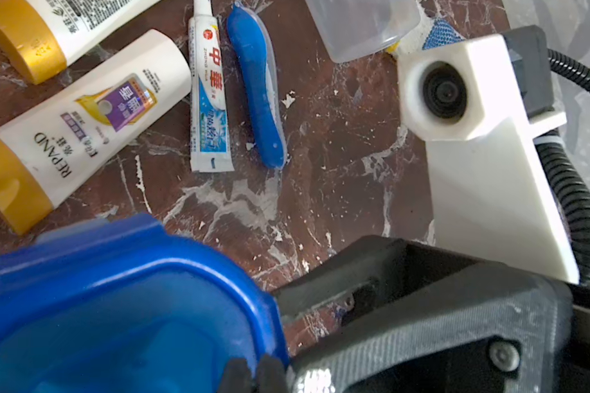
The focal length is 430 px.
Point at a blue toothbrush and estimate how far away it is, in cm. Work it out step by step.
Position in the image: (258, 92)
Opposite edges: (241, 3), (281, 168)
Size in pixels = √((281 - 241)² + (168 - 3)²) = 170 px
True size ≈ 10.8 cm
Distance = focal length · true size / size in pixels = 430 · 10.8 / 170 = 27.3 cm
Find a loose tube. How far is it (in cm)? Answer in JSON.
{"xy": [208, 92], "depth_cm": 26.8}
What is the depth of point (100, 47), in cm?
24.8
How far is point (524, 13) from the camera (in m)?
0.618
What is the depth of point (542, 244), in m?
0.144
